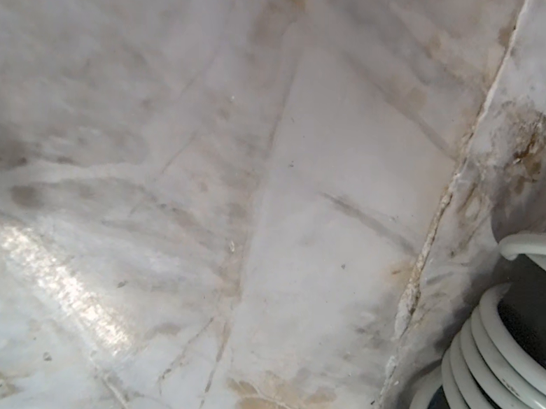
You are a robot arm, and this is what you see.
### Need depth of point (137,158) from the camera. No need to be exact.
13 centimetres

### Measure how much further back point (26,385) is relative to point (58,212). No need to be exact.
2 centimetres

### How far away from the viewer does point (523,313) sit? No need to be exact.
20 centimetres

